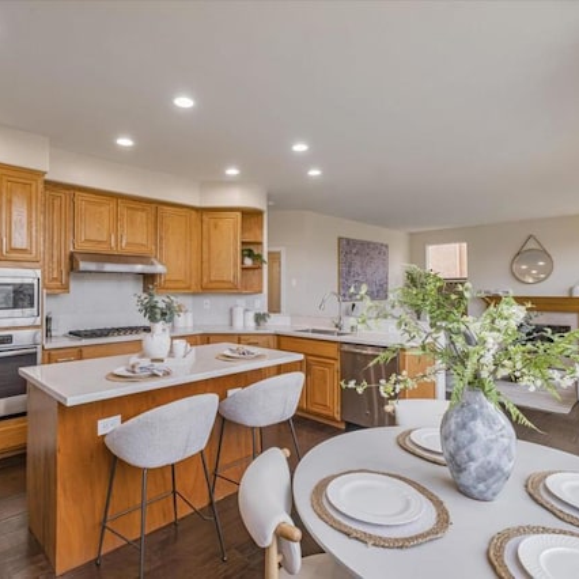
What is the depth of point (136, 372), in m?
2.10
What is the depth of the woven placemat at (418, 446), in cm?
151.7
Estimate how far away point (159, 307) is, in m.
2.51
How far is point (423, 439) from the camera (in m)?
1.60
